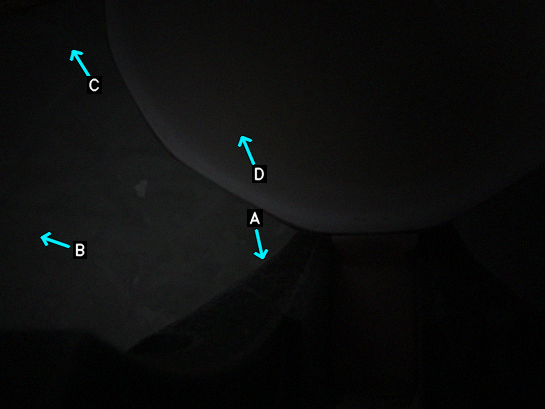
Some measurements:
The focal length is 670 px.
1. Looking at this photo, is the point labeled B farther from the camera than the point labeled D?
Yep.
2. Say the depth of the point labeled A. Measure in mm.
The camera is 227 mm from the point labeled A.
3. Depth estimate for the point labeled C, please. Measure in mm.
It's about 233 mm away.
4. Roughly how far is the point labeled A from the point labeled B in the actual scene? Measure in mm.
About 72 mm, straight-line.
